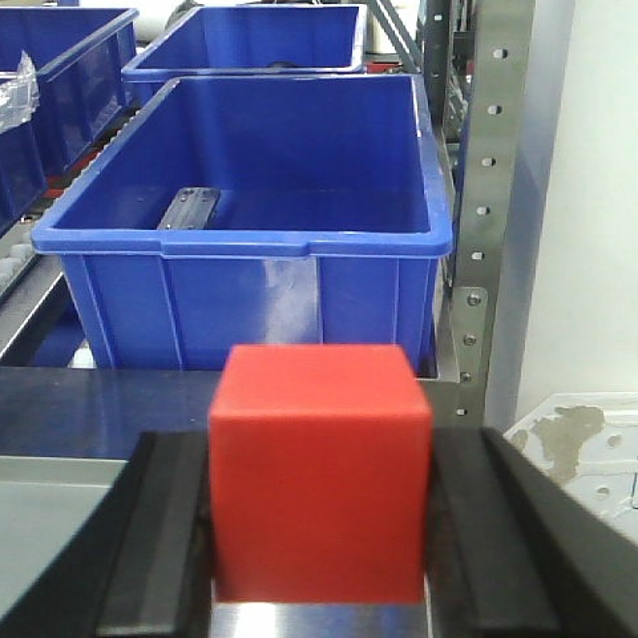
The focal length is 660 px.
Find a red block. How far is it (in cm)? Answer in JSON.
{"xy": [320, 428], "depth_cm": 9.2}
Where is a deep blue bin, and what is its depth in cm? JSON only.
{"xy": [217, 40], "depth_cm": 128.8}
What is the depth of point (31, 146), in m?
0.935
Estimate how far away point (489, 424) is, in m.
0.921
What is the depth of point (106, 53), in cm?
116.8
